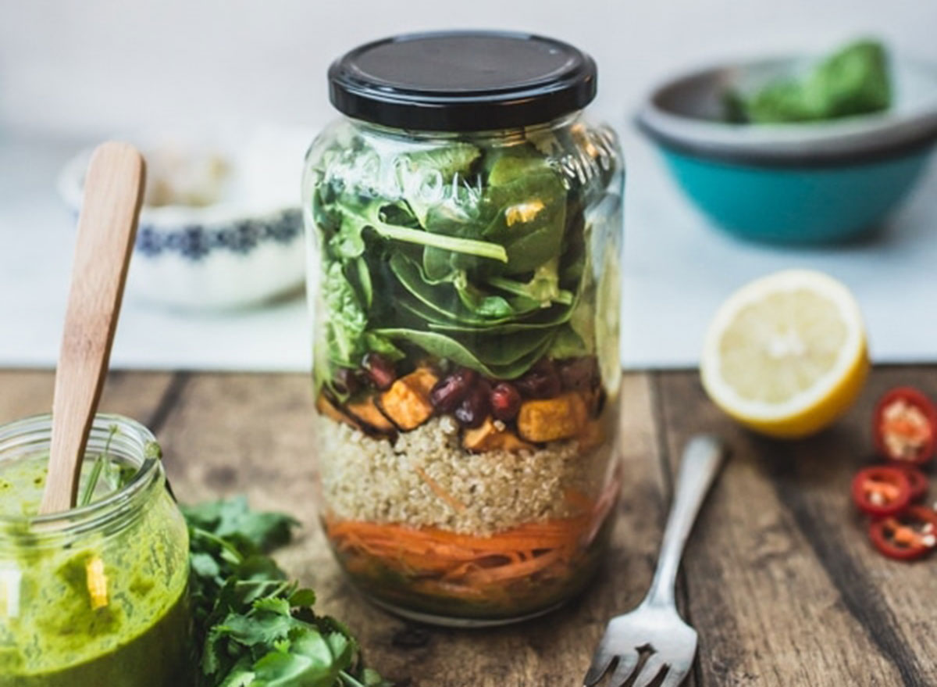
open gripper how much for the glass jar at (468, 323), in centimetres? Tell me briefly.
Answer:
Maybe 9.1 cm.
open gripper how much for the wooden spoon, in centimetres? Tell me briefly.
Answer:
Maybe 1.5 cm.
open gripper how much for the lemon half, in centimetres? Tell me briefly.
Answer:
Maybe 5.9 cm.
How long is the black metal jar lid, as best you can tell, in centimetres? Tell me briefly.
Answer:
Probably 7.7 cm.
